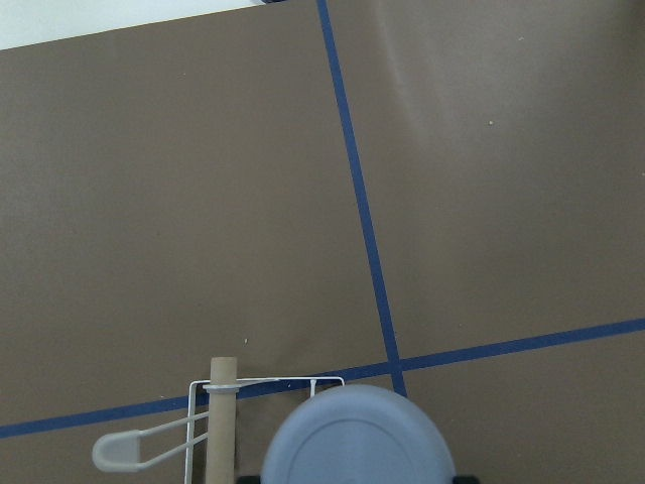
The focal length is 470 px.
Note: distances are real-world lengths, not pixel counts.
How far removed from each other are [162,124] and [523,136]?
361mm

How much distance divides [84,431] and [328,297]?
0.241m

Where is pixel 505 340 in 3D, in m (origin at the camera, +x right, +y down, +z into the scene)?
(0.159, 0.084, 0.407)

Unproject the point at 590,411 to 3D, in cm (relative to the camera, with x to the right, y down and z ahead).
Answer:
(22.3, 14.0, 38.9)

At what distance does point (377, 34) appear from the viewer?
493 millimetres

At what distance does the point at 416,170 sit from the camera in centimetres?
45.2

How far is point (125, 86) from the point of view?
1.619 feet

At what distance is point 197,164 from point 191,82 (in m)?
0.095

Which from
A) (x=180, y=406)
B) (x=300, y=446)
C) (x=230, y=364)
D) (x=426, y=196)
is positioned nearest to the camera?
(x=300, y=446)

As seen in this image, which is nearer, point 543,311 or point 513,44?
point 543,311

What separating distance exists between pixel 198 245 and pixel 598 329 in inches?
14.43

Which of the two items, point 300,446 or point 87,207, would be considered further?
point 87,207

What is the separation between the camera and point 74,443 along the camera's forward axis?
40.2cm

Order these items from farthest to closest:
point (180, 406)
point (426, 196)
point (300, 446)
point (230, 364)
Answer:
point (426, 196)
point (180, 406)
point (230, 364)
point (300, 446)

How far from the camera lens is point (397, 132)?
46.3 centimetres

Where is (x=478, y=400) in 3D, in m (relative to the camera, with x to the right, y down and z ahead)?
(0.132, 0.133, 0.395)

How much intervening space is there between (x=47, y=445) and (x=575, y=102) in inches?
23.00

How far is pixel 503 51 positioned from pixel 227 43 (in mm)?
289

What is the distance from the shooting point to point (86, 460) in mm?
398

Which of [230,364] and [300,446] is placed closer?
[300,446]

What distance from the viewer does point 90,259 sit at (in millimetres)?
445

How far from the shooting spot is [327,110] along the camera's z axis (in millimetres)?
474

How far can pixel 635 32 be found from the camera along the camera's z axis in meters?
0.480
